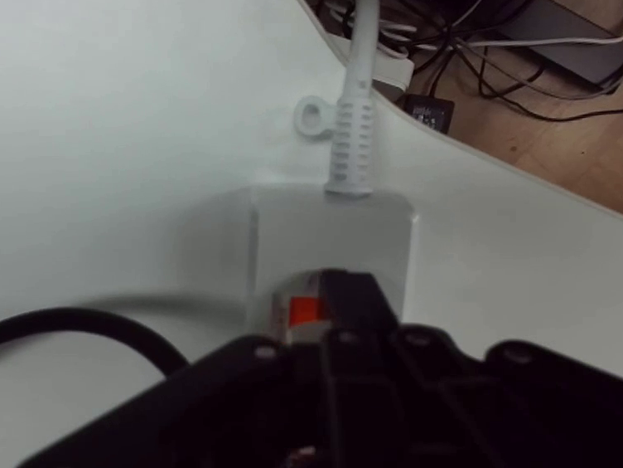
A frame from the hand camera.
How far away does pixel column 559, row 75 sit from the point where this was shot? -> Maybe 0.976 metres.
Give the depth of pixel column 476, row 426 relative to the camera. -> Approximately 0.096 metres.
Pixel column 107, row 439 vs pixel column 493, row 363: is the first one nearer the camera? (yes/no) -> yes
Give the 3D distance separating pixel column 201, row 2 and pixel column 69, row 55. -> Roughly 0.047 metres.
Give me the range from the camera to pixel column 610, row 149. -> About 1.020 metres from the camera.
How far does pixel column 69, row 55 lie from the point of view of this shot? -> Somewhere near 0.194 metres.
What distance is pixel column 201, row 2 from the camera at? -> Approximately 0.194 metres.
